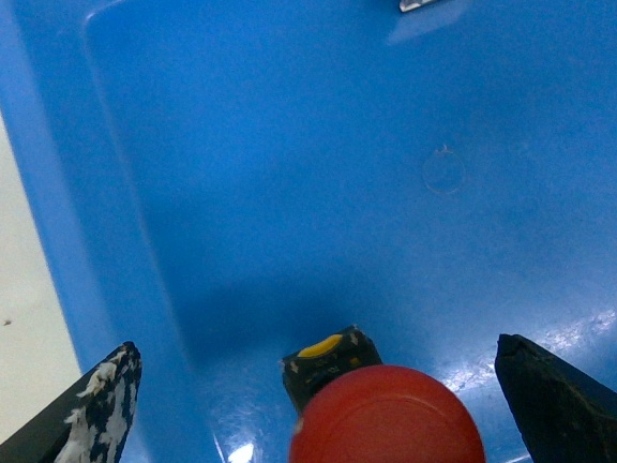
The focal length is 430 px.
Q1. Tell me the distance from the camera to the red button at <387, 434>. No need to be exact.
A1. 0.08 metres

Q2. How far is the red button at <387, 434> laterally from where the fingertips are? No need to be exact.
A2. Right by 0.01 metres

